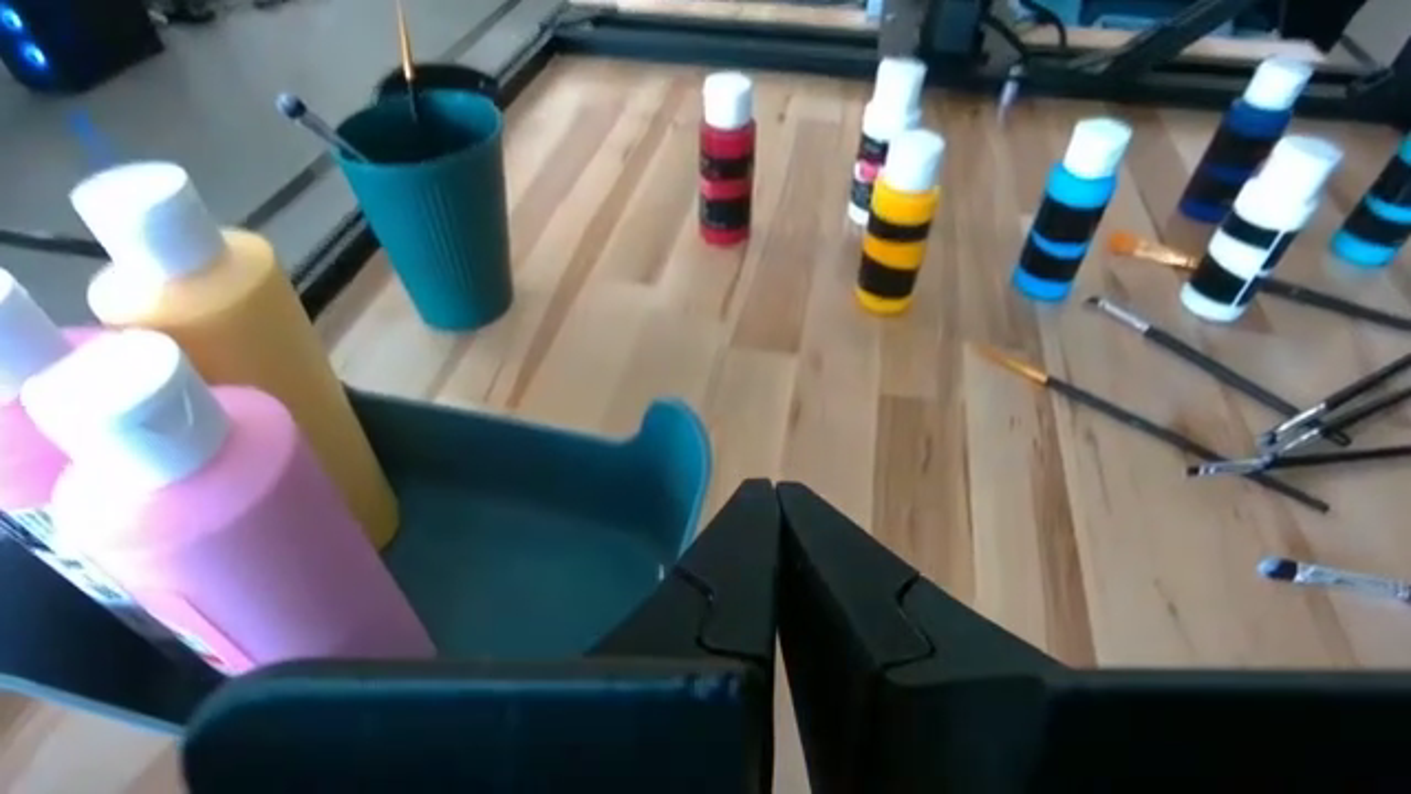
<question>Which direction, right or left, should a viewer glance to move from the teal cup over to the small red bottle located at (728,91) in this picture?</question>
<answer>right</answer>
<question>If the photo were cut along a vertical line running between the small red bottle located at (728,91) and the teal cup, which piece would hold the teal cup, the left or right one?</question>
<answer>left</answer>
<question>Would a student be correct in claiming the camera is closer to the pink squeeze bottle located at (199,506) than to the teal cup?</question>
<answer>yes</answer>
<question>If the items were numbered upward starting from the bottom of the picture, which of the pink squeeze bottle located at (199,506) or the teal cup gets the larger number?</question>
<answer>the teal cup</answer>
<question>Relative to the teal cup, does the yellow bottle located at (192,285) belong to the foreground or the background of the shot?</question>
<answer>the foreground</answer>
